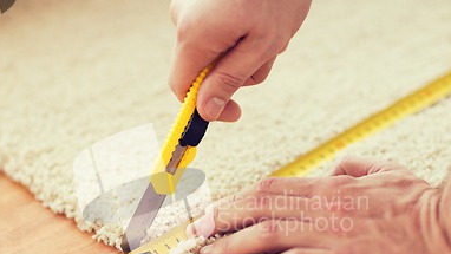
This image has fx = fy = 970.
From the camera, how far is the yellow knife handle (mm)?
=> Approx. 600 mm
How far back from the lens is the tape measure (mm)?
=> Approx. 713 mm
